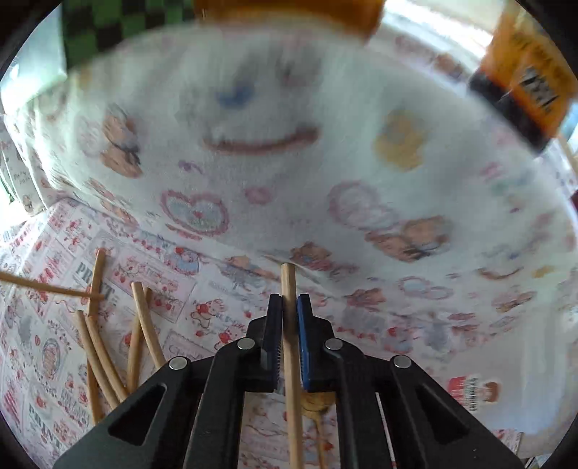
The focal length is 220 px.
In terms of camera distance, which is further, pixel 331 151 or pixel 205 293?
pixel 205 293

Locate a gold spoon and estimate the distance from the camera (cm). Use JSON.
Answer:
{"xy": [316, 402], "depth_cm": 11.4}

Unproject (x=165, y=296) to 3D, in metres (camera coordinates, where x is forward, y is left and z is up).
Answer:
(0.136, 0.088, -0.037)

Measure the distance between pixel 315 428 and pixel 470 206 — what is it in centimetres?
14.7

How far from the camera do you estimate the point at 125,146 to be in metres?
0.068

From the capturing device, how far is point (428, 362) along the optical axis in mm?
137

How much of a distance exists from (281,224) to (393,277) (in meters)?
0.066

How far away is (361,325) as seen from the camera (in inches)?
5.87

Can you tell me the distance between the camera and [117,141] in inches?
2.59

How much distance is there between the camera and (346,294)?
0.452 ft

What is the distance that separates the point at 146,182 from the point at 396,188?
0.337 ft

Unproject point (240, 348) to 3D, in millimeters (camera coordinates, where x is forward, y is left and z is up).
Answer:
(74, 18, -39)

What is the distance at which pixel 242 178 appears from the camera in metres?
0.076

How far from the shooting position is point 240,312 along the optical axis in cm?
14.1

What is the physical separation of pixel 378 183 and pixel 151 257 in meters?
0.163

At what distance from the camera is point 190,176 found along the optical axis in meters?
0.079

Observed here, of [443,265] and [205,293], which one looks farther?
[205,293]

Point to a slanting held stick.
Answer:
[43, 287]

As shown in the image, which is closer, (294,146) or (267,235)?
(294,146)
